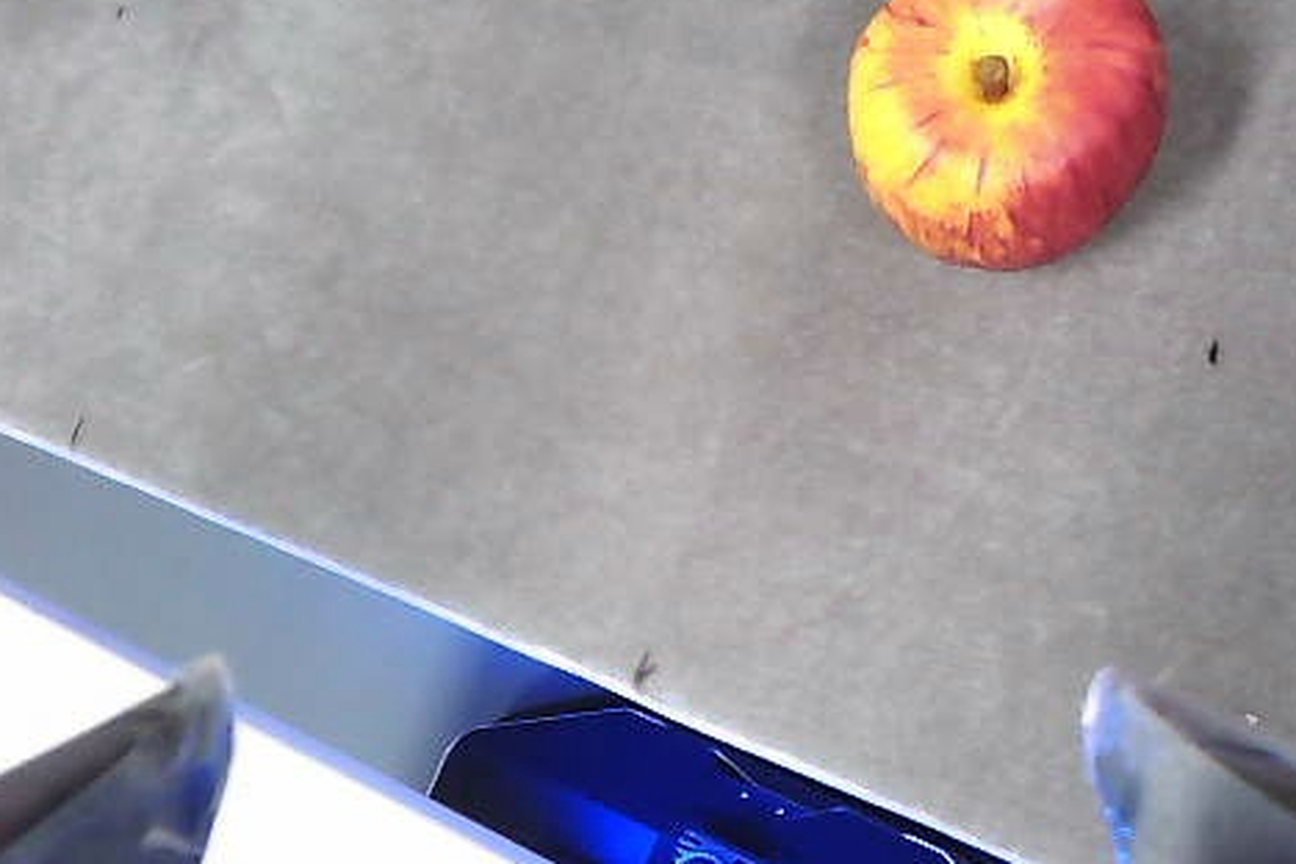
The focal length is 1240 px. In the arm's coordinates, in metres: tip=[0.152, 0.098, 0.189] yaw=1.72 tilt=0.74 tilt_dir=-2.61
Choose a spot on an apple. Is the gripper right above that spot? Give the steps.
Apple: pixel (1006, 101)
Going straight down, the gripper lands at: (906, 790)
Offset right in the picture ~ 0.037 m
Offset up in the picture ~ 0.141 m
Picture right, in the arm's axes = (cos(yaw), sin(yaw)) = (cos(1.72), sin(1.72)) = (-0.149, 0.989)
Picture up, in the arm's axes = (-sin(yaw), cos(yaw)) = (-0.989, -0.149)
Move = offset right * picture right + offset up * picture up = 0.037 * (-0.149, 0.989) + 0.141 * (-0.989, -0.149) = (-0.145, 0.016) m
New position = tip + move = (0.152, 0.098) + (-0.145, 0.016) = (0.007, 0.114) m
Distance to move = sqrt((-0.145)**2 + 0.016**2) = 0.146 m
Lined up (within 0.02 m)? 0.146 >= 0.02, so no
